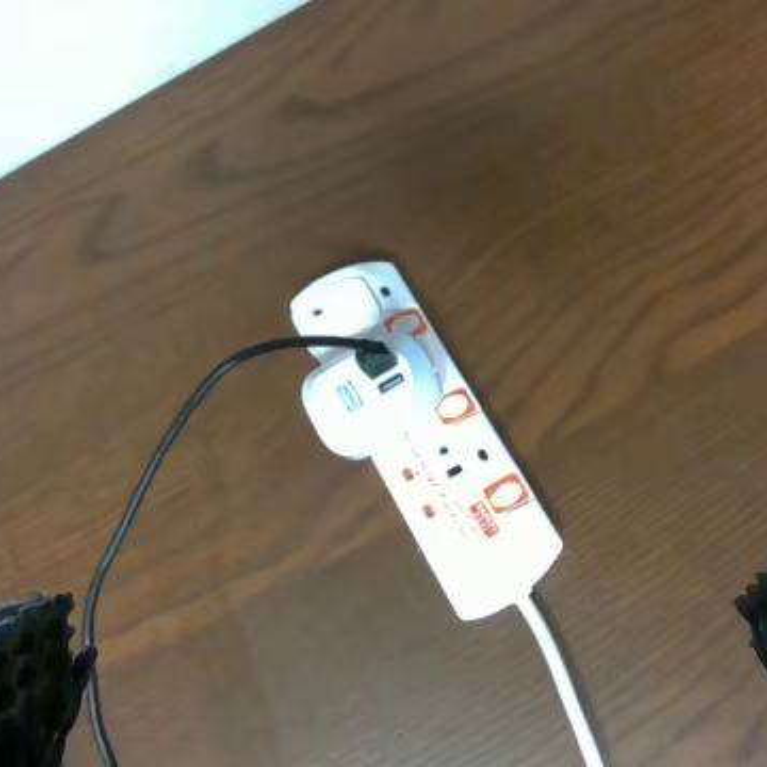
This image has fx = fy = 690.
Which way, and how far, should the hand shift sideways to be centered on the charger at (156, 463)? left: 142 millimetres
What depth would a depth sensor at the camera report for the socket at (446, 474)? 366 millimetres
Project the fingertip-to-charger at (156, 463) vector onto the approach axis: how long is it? 286 millimetres
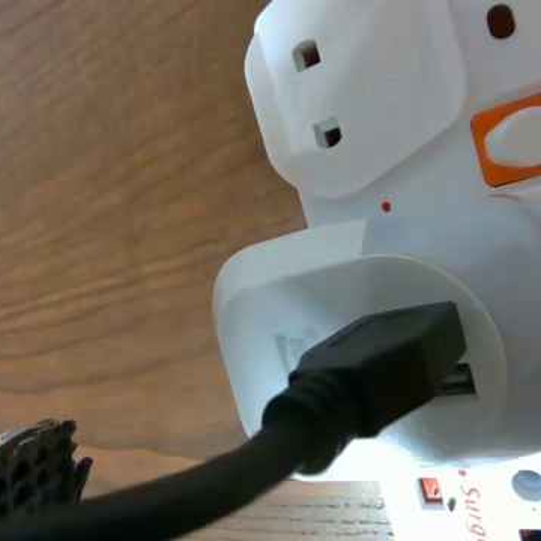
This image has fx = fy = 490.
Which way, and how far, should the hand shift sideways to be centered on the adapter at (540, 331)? right: 36 millimetres
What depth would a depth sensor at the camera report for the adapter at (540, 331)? 72 millimetres
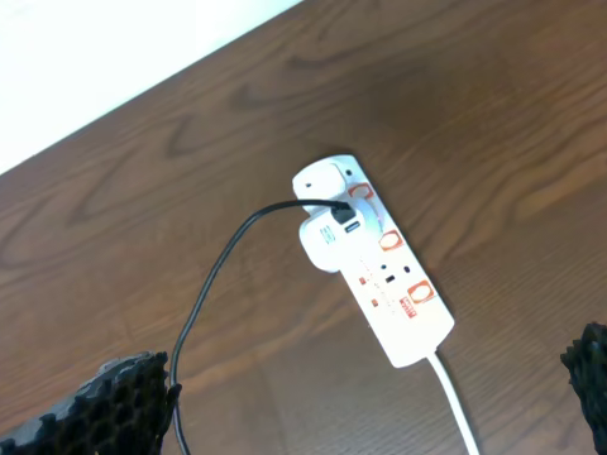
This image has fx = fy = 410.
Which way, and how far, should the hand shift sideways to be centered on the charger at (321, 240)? left: 29 millimetres
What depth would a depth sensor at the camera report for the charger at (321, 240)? 351 millimetres
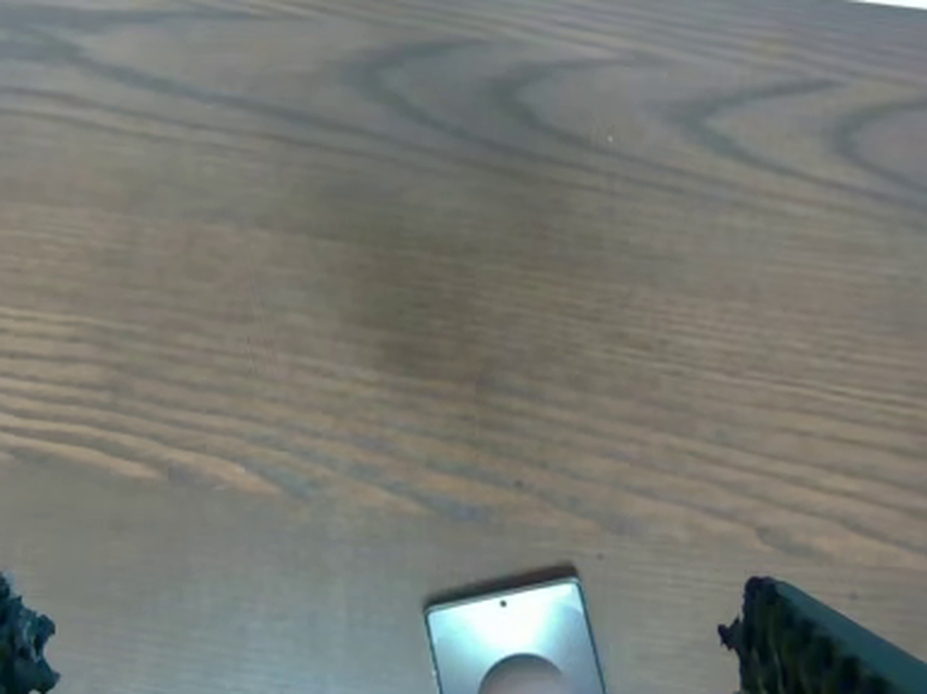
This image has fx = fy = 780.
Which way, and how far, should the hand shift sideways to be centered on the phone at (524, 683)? right: 56 millimetres
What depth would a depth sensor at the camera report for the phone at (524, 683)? 362 millimetres
